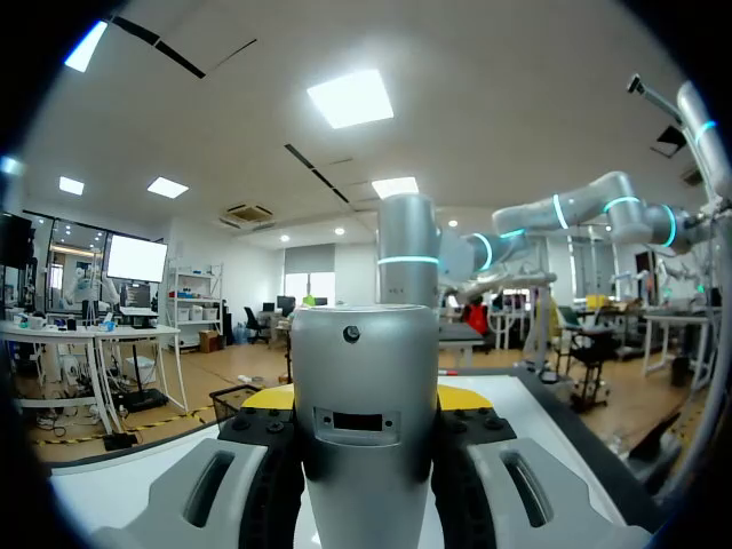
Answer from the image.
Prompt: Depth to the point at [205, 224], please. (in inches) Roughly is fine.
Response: ~166 in

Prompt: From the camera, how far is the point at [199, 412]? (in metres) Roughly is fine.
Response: ~1.49 m

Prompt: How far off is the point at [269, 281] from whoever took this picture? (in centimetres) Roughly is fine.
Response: ~605 cm

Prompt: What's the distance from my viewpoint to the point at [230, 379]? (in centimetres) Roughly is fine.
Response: ~249 cm

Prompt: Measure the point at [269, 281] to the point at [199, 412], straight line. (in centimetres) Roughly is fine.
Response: ~486 cm

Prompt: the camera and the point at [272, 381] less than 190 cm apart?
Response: no

